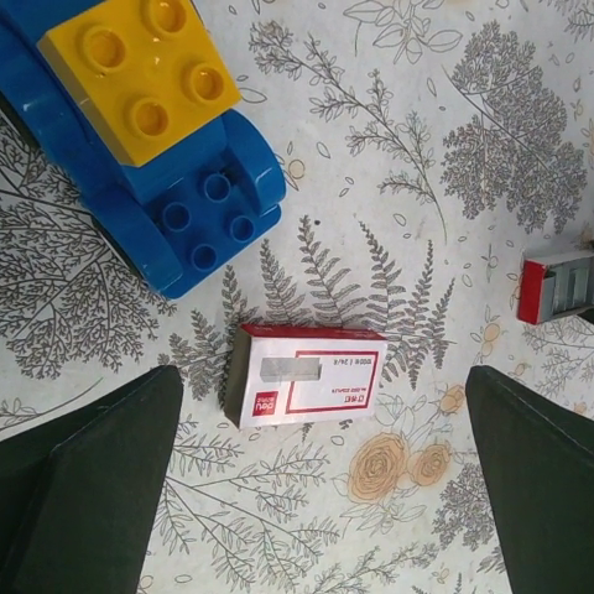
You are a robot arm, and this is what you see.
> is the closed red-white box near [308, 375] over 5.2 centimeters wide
No.
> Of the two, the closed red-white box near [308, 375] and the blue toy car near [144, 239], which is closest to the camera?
blue toy car
